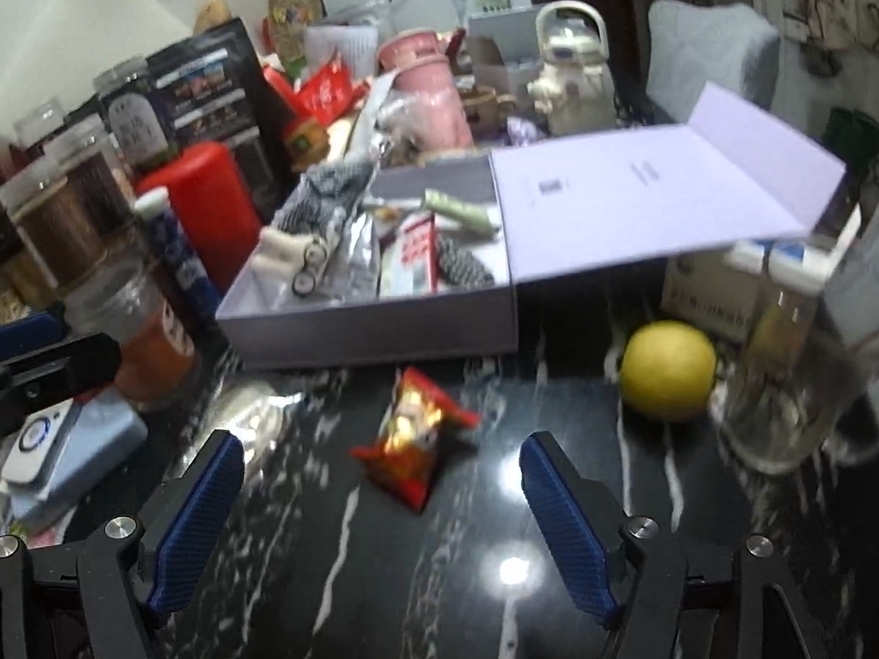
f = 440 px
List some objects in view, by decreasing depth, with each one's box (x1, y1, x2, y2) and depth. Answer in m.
- white kettle: [527, 1, 617, 136], 0.465 m
- clear plastic packet: [323, 212, 381, 302], 0.385 m
- red plastic container: [136, 142, 262, 293], 0.384 m
- glass spice jar: [94, 57, 178, 176], 0.321 m
- glass spice jar: [14, 98, 65, 163], 0.300 m
- clear plastic packet: [166, 375, 304, 485], 0.298 m
- glass spice jar: [66, 260, 197, 411], 0.296 m
- glass spice jar: [46, 115, 135, 245], 0.287 m
- lavender cardboard box: [217, 84, 843, 369], 0.265 m
- red gold candy wrapper: [351, 368, 481, 512], 0.228 m
- yellow lemon: [620, 320, 717, 422], 0.198 m

